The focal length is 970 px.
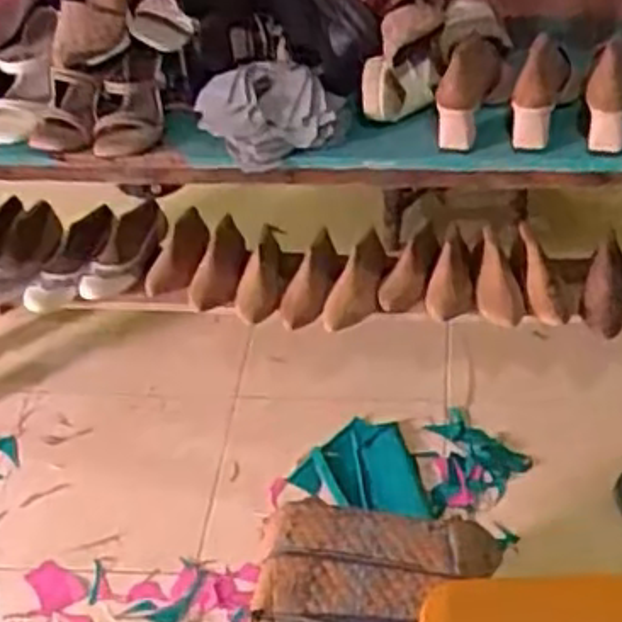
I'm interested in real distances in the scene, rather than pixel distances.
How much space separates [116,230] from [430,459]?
0.700 m

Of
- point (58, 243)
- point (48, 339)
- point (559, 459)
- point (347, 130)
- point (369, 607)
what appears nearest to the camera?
point (369, 607)

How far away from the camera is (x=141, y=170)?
4.682 ft

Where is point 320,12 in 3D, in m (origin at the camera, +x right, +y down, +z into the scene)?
(0.015, -0.419, 1.409)

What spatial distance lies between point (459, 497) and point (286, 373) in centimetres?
48.6

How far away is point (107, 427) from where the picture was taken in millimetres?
1908

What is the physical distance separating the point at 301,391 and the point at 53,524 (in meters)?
0.540

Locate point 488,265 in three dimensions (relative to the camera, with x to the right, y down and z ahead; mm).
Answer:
(305, -77, 1657)

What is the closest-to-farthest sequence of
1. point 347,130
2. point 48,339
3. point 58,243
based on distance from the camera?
point 347,130
point 58,243
point 48,339

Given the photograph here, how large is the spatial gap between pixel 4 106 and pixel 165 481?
2.355ft

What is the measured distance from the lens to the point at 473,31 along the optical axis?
132.6cm

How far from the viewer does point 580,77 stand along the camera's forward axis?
135.1 centimetres

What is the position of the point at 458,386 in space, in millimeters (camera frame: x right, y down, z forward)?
(309, 159, 2020)

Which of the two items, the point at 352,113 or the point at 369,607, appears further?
the point at 352,113

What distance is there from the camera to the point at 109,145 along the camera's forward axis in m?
1.421

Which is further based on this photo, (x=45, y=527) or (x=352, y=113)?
(x=45, y=527)

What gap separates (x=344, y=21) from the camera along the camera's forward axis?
1.393 meters

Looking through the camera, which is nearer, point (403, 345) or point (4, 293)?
point (4, 293)

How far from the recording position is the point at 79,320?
84.83 inches

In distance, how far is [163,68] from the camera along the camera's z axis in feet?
4.689

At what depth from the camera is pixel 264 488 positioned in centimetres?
174.9

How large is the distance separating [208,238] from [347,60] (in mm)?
588

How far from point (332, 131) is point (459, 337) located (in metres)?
0.748
